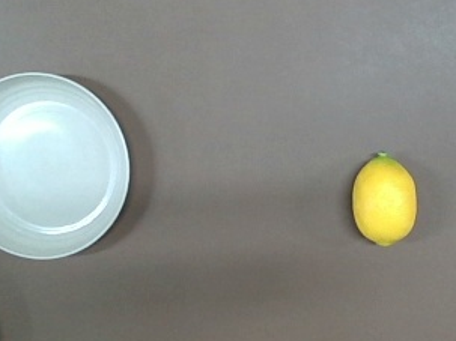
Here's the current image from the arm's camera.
> Select the object that is smaller in real life: the plate at pixel (38, 168) or the lemon.
The lemon.
> In the wrist camera image, does the plate at pixel (38, 168) need to be moved right or left to be at the lemon?
Right.
